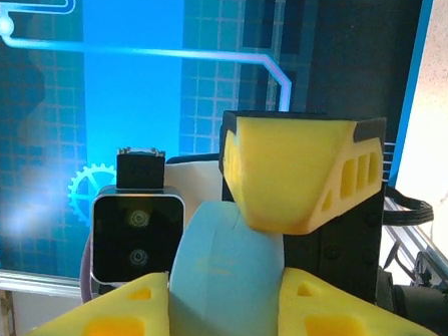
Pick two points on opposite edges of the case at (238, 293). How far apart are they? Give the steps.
Physical size ≈ 2.2 cm
Edge pixels: (169, 293), (278, 293)
Size in the image = 278 − 169 = 109 px
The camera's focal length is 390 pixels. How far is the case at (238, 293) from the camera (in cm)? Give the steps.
Depth = focal length × physical size ÷ size in the image = 390 × 2.2 ÷ 109 = 7.9 cm
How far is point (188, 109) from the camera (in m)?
0.757
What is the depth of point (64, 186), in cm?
82.5
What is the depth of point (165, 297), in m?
0.080
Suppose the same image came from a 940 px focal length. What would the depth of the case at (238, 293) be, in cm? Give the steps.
Depth = focal length × physical size ÷ size in the image = 940 × 2.2 ÷ 109 = 19.0 cm
